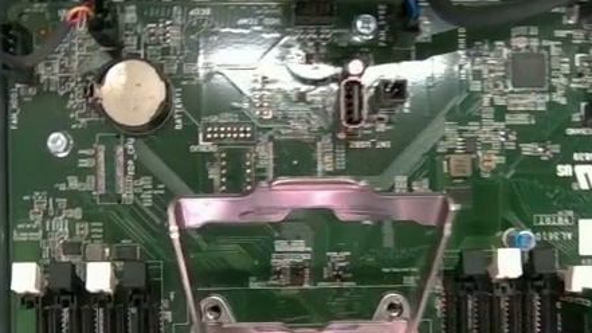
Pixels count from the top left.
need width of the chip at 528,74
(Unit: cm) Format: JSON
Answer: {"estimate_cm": 1.2}
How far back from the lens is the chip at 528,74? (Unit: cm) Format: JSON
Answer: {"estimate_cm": 16.7}
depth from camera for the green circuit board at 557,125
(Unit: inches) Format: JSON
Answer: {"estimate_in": 6.6}
